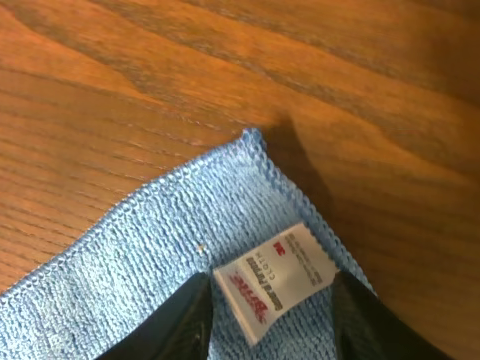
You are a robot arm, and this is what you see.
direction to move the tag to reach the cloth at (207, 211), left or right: left
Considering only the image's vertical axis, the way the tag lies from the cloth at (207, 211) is down.
